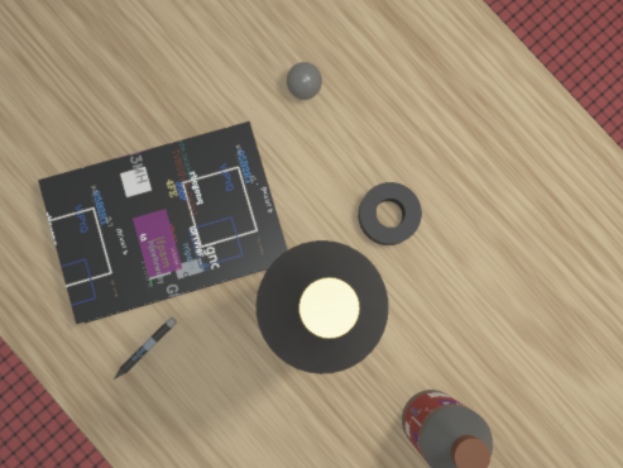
Give the 3D distance separating the pen at (145, 347) and pixel (600, 110). Reply in plain English.
The estimated distance from pixel (600, 110) to the pen at (145, 347) is 1.404 meters.

which of the bottle at (322, 306) and pixel (621, 316) does the camera see from farther away
Reply in plain English.
From the camera's viewpoint, the farther of the bottle at (322, 306) and pixel (621, 316) is pixel (621, 316).

How far from the camera would you say the pen at (145, 347) is? Reply in plain English.
Relative to the camera, the pen at (145, 347) sits at a depth of 0.554 meters.

In this picture, how far from the camera is pixel (471, 415)? Reply in plain English.
From the lens, pixel (471, 415) is about 0.465 meters away.

Please tell me the depth of pixel (252, 326) as seen from the camera. Reply in plain English.
The distance between the lens and pixel (252, 326) is 0.569 meters.

How far from pixel (407, 401) is the bottle at (322, 306)? Reply in plain English.
The bottle at (322, 306) and pixel (407, 401) are 0.345 meters apart.

